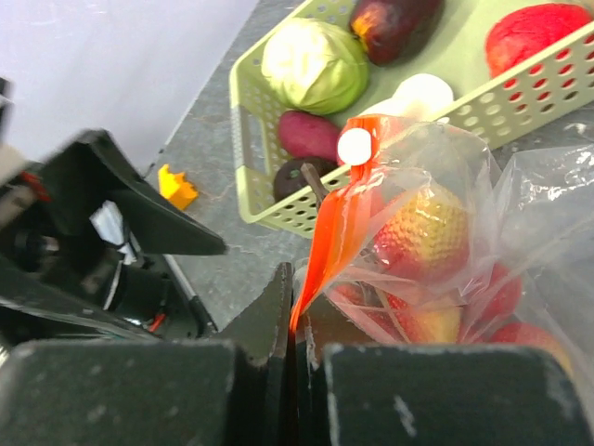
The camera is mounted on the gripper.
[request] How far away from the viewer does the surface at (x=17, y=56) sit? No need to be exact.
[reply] 558 millimeters
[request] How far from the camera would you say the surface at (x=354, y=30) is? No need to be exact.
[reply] 366 millimeters
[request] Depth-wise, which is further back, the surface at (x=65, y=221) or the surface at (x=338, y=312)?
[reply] The surface at (x=65, y=221)
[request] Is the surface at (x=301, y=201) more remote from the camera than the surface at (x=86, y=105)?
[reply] No
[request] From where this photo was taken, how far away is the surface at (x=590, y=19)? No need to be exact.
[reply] 247 millimeters
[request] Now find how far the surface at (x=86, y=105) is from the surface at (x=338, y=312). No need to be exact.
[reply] 675 millimeters
